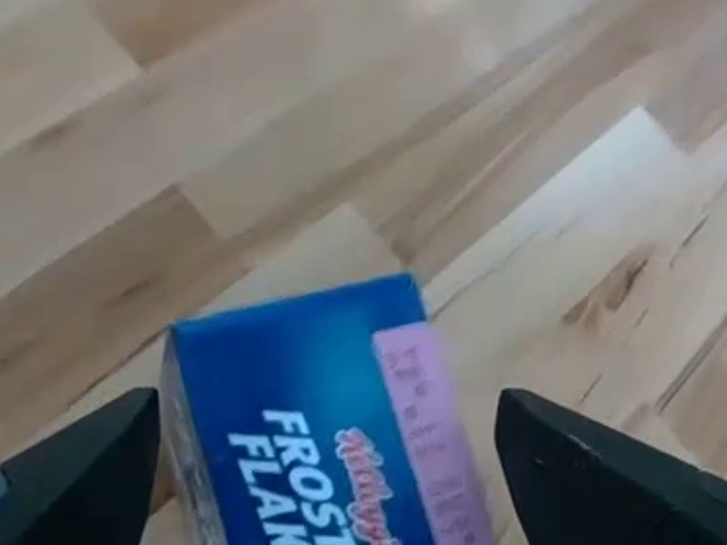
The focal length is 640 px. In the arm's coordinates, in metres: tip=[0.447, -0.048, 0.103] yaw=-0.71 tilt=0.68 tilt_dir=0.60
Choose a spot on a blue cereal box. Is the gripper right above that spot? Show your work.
Blue cereal box: at (324, 463)
Where the gripper would land: (337, 419)
Offset right in the picture ≈ -0.006 m
Offset up in the picture ≈ -0.008 m
Picture right, in the arm's axes = (cos(yaw), sin(yaw)) = (cos(-0.71), sin(-0.71)) = (0.758, -0.652)
Picture up, in the arm's axes = (-sin(yaw), cos(yaw)) = (0.652, 0.758)
Move = offset right × picture right + offset up × picture up = -0.006 × (0.758, -0.652) + (-0.008) × (0.652, 0.758) = (-0.010, -0.002) m
Target = tip + move = (0.447, -0.048) + (-0.010, -0.002) = (0.437, -0.050) m
Distance to move = √((-0.010)² + (-0.002)²) = 0.010 m
Lined up (within 0.02 m)? 0.010 < 0.02, so yes
